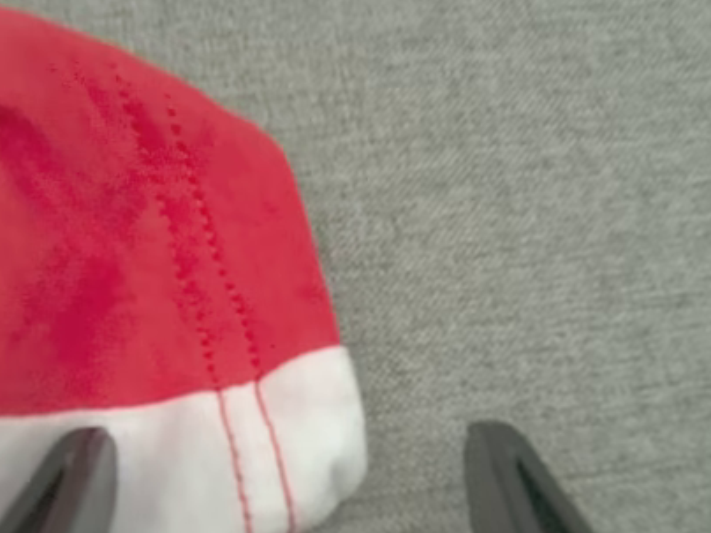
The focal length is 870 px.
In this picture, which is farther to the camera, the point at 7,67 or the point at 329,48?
the point at 329,48

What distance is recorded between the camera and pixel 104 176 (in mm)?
106

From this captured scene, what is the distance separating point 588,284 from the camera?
0.129 metres

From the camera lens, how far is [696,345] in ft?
0.415

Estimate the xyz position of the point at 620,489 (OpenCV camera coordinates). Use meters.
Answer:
(0.035, 0.030, 0.117)

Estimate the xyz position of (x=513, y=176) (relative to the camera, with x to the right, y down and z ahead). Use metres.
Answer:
(0.023, -0.013, 0.136)

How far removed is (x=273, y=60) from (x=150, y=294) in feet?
0.168

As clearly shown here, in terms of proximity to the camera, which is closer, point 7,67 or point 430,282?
point 7,67

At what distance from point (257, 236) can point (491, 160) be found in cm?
4.3

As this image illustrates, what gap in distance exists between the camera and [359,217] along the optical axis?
13.0 centimetres

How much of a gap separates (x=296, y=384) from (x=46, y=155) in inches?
1.61

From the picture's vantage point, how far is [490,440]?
10.3cm

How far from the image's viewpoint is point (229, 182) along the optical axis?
11.2 cm

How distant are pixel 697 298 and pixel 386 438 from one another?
0.163 ft

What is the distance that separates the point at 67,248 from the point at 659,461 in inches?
3.21

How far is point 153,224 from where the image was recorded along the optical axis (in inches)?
4.24

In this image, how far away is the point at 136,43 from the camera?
139 mm

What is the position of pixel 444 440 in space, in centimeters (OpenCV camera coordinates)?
(1.2, 2.3, 11.7)

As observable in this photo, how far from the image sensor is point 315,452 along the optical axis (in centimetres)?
10.3
